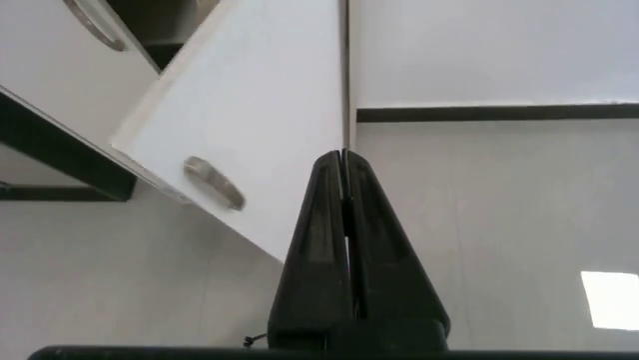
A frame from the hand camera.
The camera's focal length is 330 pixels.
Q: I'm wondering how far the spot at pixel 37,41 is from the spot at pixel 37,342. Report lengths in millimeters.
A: 985 millimeters
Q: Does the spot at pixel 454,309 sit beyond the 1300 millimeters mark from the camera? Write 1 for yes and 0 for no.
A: 0
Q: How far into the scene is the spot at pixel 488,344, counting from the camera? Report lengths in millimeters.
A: 785 millimeters
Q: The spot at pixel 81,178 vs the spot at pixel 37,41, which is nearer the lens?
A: The spot at pixel 37,41
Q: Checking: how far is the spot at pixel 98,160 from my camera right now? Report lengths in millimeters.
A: 955 millimeters
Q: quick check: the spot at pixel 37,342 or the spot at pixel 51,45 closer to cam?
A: The spot at pixel 51,45
